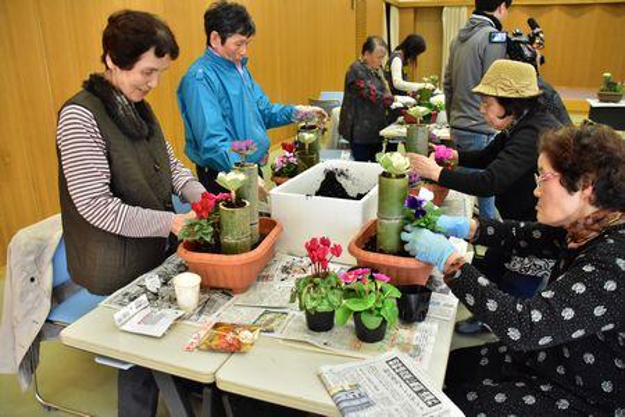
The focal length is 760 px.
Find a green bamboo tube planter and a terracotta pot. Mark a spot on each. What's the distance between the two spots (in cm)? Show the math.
Green bamboo tube planter: pixel (250, 196), depth ≈ 260.2 cm
Terracotta pot: pixel (234, 263), depth ≈ 244.0 cm
Offset across the image ≈ 21.9 cm
Depth offset = 260.2 - 244.0 = 16.2 cm
Straight-line distance = √(offset across the image² + depth offset²) = √(21.9² + 16.2²) = 27.2 cm
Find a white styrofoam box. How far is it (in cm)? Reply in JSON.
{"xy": [325, 209], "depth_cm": 269.7}
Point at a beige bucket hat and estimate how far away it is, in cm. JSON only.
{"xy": [509, 81], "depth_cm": 306.0}
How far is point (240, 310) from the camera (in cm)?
241.5
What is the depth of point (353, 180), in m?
3.115
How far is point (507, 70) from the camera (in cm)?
306.8
